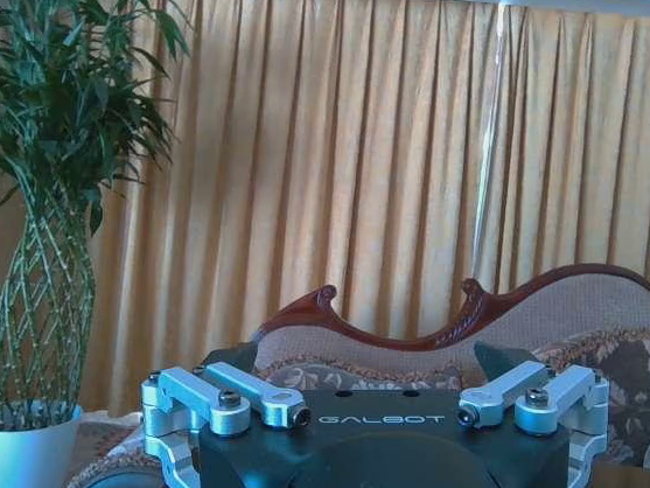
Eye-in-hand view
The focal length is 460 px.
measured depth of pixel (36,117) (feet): 5.2
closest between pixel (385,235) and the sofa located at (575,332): sofa located at (575,332)
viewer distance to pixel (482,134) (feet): 7.6
